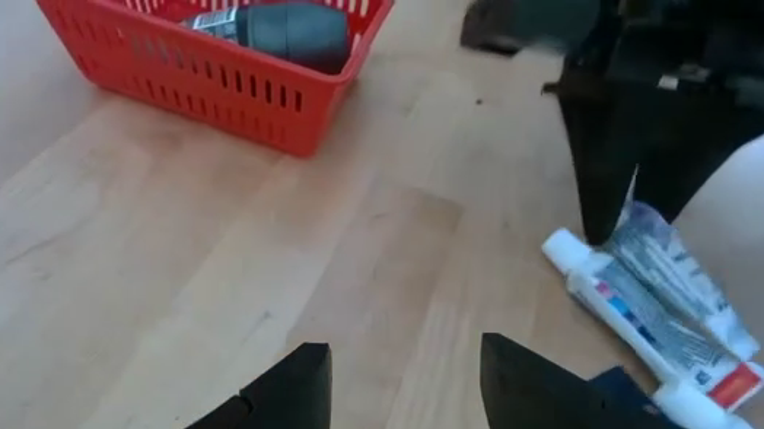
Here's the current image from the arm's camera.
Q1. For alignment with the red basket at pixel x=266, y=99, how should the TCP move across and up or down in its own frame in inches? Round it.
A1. left by 2 inches, up by 2 inches

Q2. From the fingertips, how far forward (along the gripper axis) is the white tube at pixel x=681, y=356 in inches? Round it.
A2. 3 inches

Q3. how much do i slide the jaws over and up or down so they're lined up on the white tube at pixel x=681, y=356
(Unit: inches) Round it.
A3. right by 5 inches, down by 2 inches

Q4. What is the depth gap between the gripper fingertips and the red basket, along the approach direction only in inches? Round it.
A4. 5 inches

